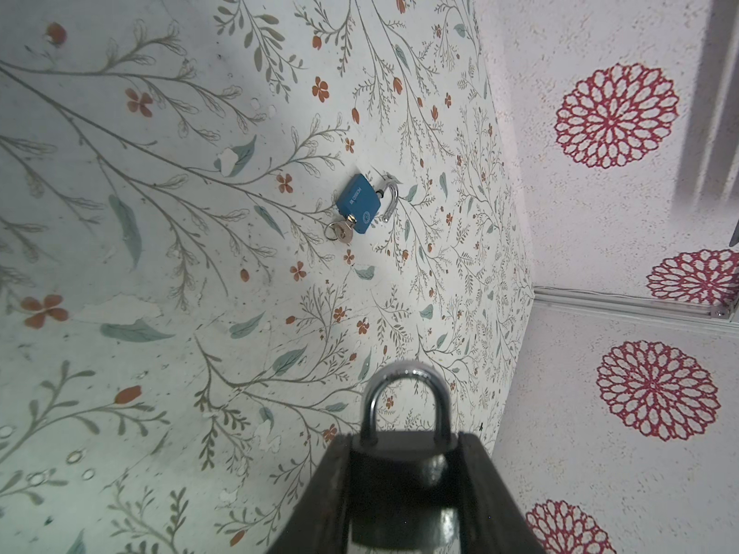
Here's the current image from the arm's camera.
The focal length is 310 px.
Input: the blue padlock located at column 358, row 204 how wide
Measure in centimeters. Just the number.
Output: 3.5
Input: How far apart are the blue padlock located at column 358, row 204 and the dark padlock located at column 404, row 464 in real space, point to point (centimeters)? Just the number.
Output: 22.2
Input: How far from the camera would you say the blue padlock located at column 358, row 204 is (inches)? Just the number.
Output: 10.7
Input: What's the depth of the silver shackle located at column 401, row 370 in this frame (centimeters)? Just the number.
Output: 9.4
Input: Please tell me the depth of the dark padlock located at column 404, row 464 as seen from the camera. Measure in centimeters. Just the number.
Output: 7.9
